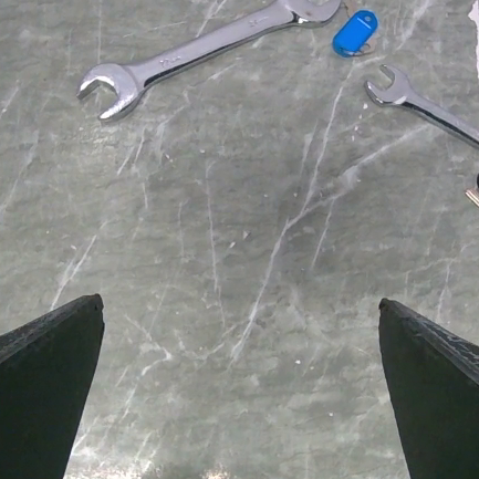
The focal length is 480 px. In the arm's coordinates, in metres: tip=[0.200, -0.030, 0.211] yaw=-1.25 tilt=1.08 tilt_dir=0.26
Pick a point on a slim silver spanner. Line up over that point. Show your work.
Slim silver spanner: at (398, 95)
Where the gripper would land: (216, 326)
Gap right in the picture ≈ 0.141 m
Gap up in the picture ≈ 0.187 m
Picture right, in the arm's axes = (cos(yaw), sin(yaw)) = (cos(-1.25), sin(-1.25)) = (0.315, -0.949)
Picture up, in the arm's axes = (-sin(yaw), cos(yaw)) = (0.949, 0.315)
Move = gap right × picture right + gap up × picture up = 0.141 × (0.315, -0.949) + 0.187 × (0.949, 0.315) = (0.222, -0.075) m
Goal = tip + move = (0.200, -0.030) + (0.222, -0.075) = (0.422, -0.105) m
Length of the move = √(0.222² + (-0.075)²) = 0.234 m
Lined up already (within 0.02 m)? 0.234 ≥ 0.02, so no
